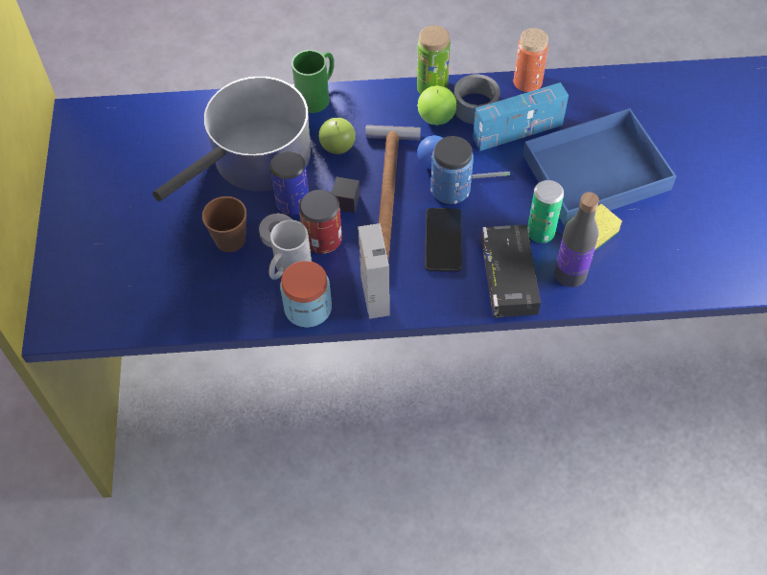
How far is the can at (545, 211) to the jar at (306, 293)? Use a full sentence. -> Taking depth into account, the can at (545, 211) and the jar at (306, 293) are 0.46m apart.
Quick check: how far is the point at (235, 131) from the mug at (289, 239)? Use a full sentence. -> Taking depth into account, the point at (235, 131) and the mug at (289, 239) are 0.32m apart.
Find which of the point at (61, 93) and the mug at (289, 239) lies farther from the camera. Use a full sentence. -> Between the point at (61, 93) and the mug at (289, 239), the object deeper in the scene is the point at (61, 93).
